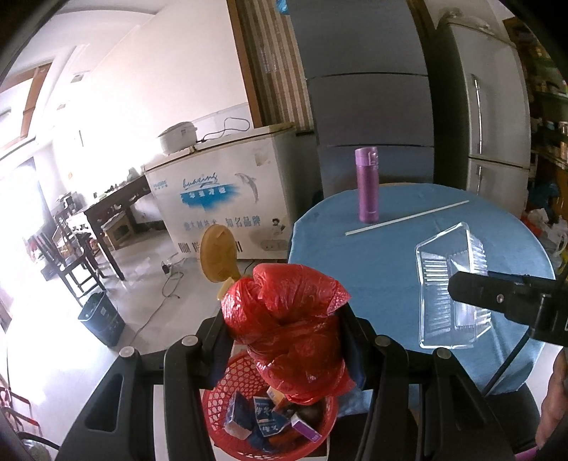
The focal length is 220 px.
Give me the range from the camera to the white chest freezer located at <220, 199>.
Answer: Somewhere near 50.0 inches.
distance from the crumpled red plastic bag located at <288, 326> to the blue table located at <373, 255>?
Answer: Around 17.2 inches.
how far behind the crumpled red plastic bag located at <288, 326>, depth-wise, is the white straw located at <405, 218>?
Answer: Roughly 19.5 inches farther from the camera.
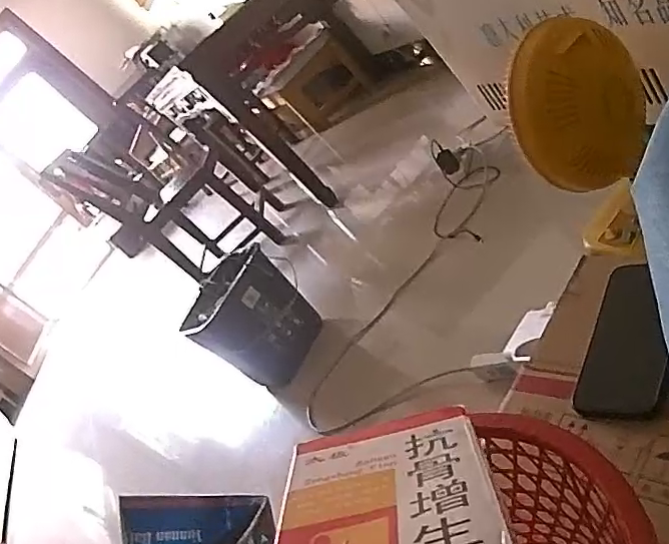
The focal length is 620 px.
Give me the range from the camera to the red basket located at <590, 504>.
Answer: Somewhere near 9.6 inches.
distance from the red basket located at <590, 504> to the spot at pixel <1, 140>?
Answer: Around 213.0 inches.
how far behind the spot at pixel <664, 410>, depth-wise, is the spot at pixel <103, 443>?
Answer: Roughly 81.7 inches farther from the camera.
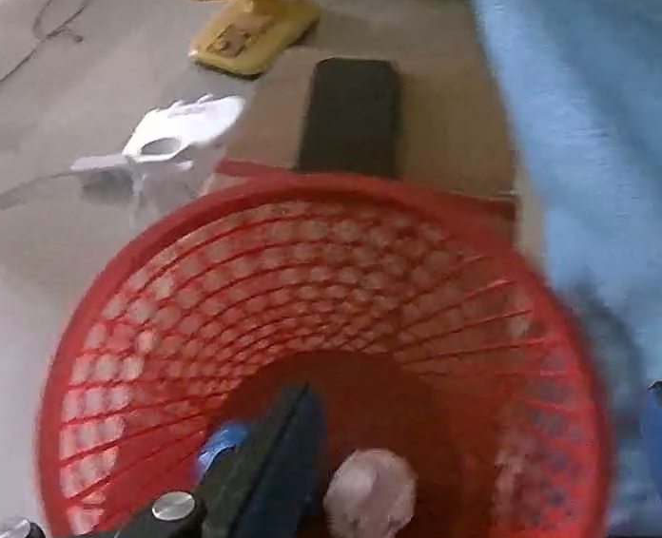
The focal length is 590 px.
Give me the range from the camera to the red basket located at <118, 308>.
Answer: Somewhere near 10.0 inches.
distance from the spot at pixel <252, 361> to the red basket located at <118, 308>?
Answer: Around 3.9 inches.
how far behind the spot at pixel <369, 134>, depth-wise, is the spot at pixel <32, 468>?
Answer: Roughly 12.2 inches farther from the camera.
